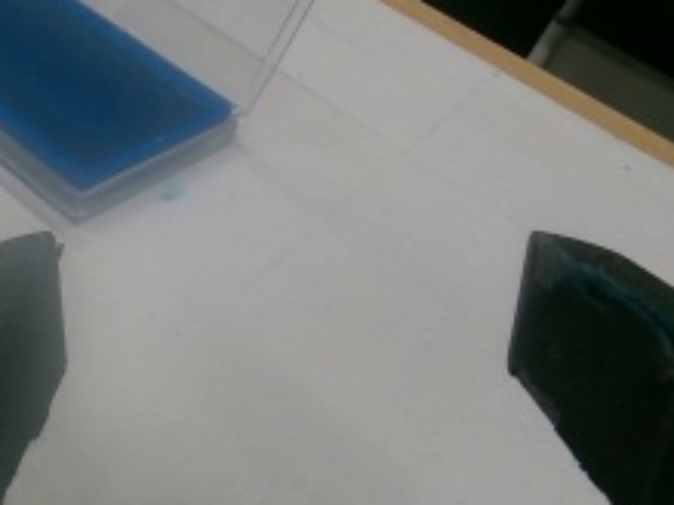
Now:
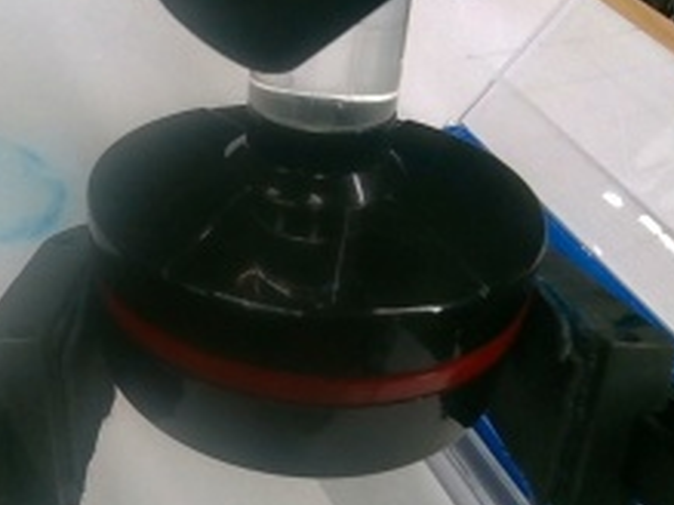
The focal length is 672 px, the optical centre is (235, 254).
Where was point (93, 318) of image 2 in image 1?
out of view
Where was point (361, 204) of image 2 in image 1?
moved
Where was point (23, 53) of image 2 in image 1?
out of view
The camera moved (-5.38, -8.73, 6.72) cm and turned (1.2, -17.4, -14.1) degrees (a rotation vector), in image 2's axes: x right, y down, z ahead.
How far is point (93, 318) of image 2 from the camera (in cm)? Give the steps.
Same point in image 1: out of view, so can't triangulate
Estimated depth: about 8.4 cm
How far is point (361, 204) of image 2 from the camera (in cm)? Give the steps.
Same point in image 1: it moved, so can't triangulate
Estimated depth: about 8.1 cm
